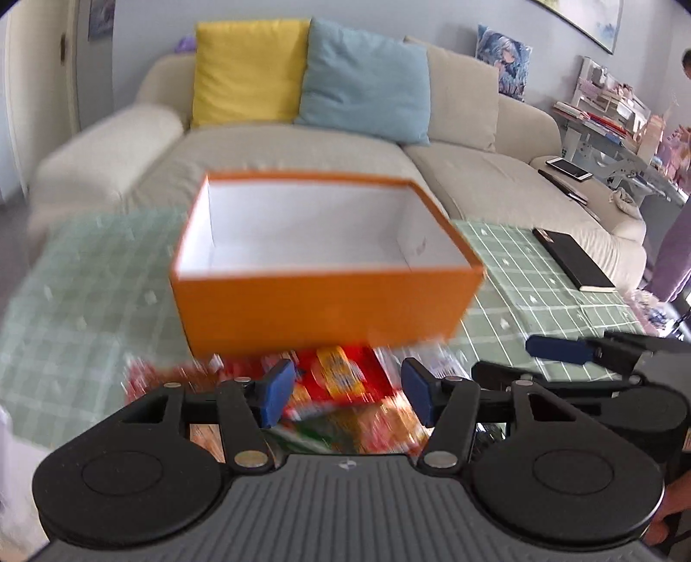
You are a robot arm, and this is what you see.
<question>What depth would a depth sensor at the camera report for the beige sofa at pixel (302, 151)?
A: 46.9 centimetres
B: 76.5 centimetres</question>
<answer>B</answer>
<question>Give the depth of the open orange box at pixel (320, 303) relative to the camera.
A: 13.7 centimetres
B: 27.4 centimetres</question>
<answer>B</answer>
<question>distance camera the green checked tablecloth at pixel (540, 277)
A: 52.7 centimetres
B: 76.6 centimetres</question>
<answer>A</answer>
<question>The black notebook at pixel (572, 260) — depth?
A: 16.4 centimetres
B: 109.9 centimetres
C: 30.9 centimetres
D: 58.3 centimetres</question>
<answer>D</answer>
